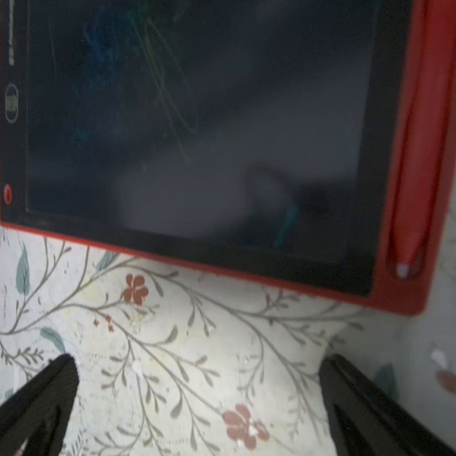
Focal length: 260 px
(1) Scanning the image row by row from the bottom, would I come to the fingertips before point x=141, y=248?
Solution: yes
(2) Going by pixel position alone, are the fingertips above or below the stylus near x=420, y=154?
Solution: below
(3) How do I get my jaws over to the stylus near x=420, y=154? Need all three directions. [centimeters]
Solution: 6.8 cm right / 7.0 cm up / 1.9 cm forward
